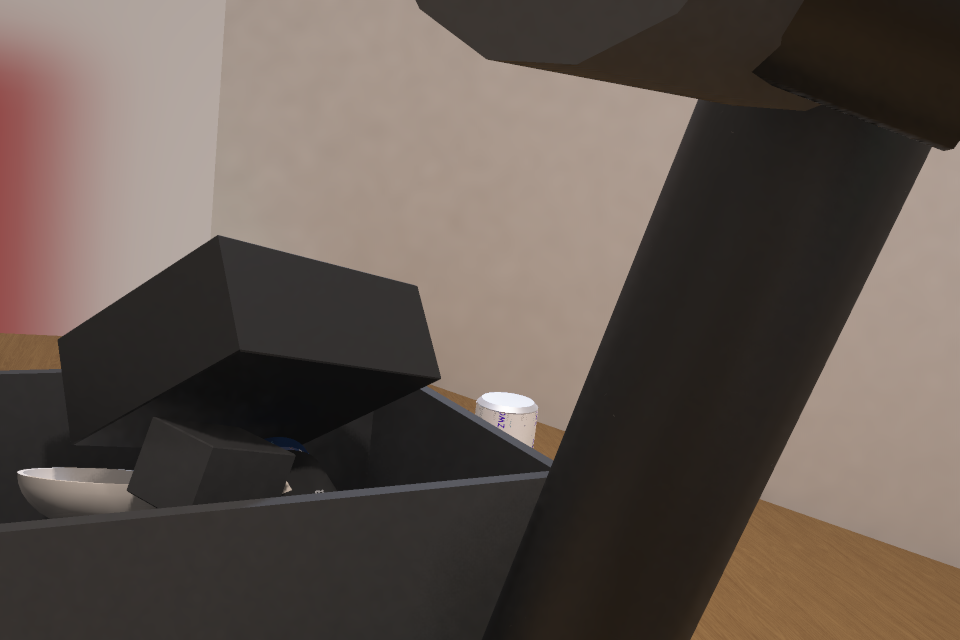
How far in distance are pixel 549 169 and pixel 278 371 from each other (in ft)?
12.595

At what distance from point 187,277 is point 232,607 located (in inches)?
6.92

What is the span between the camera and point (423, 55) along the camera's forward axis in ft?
15.603

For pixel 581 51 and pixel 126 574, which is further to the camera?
pixel 126 574

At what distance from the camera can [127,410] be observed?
22.50 inches

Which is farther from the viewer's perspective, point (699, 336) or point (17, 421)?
point (17, 421)

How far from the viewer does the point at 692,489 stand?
0.331 metres

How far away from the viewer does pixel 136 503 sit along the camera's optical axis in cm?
60.0

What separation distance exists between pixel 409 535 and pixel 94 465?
0.277 metres

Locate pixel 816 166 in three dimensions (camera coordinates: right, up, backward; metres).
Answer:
(0.096, 0.044, -0.293)

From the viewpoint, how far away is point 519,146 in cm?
442.6

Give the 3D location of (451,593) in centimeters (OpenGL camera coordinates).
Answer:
(-1.6, -15.2, -57.2)

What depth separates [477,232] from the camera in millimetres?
4616

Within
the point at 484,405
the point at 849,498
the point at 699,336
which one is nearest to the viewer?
the point at 699,336

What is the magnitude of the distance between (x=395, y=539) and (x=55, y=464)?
0.284 meters

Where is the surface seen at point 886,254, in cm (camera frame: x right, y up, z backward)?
(135.7, 21.9, -344.2)

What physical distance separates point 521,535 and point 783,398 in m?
0.292

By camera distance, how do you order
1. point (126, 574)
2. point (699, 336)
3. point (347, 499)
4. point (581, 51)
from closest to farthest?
point (581, 51), point (699, 336), point (126, 574), point (347, 499)

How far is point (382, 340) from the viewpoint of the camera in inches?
24.79

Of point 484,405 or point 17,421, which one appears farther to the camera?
point 484,405

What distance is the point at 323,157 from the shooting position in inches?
207.07

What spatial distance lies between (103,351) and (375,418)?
262 millimetres

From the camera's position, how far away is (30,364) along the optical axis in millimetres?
4434
